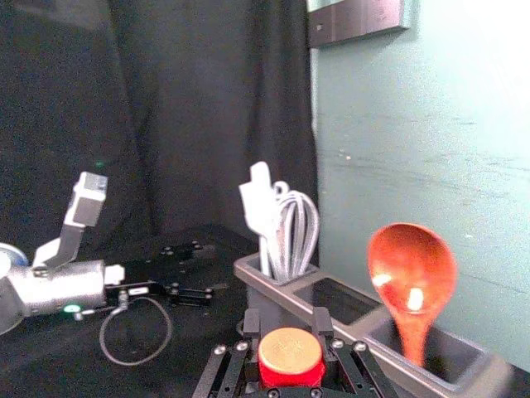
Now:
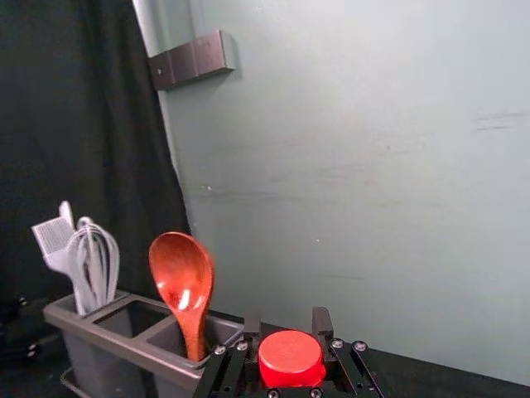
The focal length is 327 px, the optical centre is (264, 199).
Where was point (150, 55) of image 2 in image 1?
[311, 8]
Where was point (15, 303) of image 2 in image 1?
[190, 245]
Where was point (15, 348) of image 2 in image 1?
[193, 288]
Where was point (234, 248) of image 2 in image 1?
[363, 224]
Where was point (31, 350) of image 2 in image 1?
[208, 293]
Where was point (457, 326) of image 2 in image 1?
out of view
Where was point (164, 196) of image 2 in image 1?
[299, 160]
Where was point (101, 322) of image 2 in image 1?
[299, 295]
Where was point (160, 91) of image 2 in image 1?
[313, 49]
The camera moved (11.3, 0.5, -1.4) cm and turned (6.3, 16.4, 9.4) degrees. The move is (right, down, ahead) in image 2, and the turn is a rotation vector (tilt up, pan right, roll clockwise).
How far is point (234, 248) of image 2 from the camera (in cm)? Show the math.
Same point in image 1: (363, 224)
Lens distortion: small
Corrected for the turn = (363, 224) rotated by (-6.3, -16.4, -9.4) degrees = (273, 250)
Parallax in x = 273 - 234 = 39 px
Pixels from centre = 273 - 264 = 9 px
Depth = (focal length * move right - pixels from centre * move ahead) / parallax = (327 * 11.3 - 9 * (-1.4)) / 39 = (3695.1 - (-12.6)) / 39 = 3707.7 / 39 = 95.1 cm
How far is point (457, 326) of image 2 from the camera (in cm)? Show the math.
Same point in image 1: out of view, so can't triangulate
Estimated depth: about 66.8 cm
